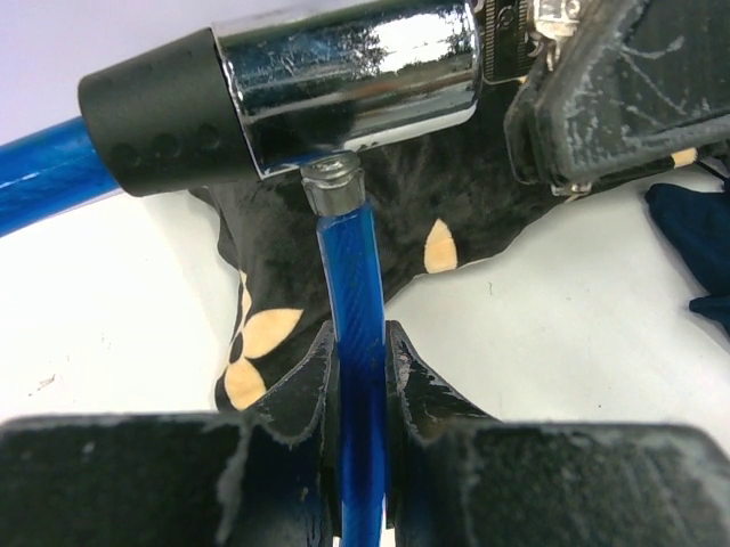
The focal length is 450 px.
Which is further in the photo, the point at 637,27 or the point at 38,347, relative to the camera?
the point at 38,347

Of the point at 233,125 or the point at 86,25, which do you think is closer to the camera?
the point at 233,125

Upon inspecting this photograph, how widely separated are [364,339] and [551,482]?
0.240 feet

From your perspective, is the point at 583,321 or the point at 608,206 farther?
the point at 608,206

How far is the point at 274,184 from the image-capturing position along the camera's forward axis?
0.400 meters

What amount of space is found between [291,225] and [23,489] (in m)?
0.373

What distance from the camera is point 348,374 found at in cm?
10.5

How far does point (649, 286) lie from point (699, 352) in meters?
0.083

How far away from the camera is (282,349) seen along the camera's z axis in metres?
0.420

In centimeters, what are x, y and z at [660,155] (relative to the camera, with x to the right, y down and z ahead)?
(4.6, -1.9, 7.1)

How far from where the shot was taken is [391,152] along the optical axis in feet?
1.302

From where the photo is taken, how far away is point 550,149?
0.069 meters

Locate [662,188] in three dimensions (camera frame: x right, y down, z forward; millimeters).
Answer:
(359, -104, 546)

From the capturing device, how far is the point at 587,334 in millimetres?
456

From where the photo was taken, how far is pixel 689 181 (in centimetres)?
56.8

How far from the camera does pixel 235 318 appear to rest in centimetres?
49.2

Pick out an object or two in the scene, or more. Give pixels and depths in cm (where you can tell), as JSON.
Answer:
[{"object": "chrome cylinder", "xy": [354, 74], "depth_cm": 6.6}, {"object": "blue cable", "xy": [356, 296]}]

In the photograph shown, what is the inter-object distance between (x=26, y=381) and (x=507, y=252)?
0.544 metres
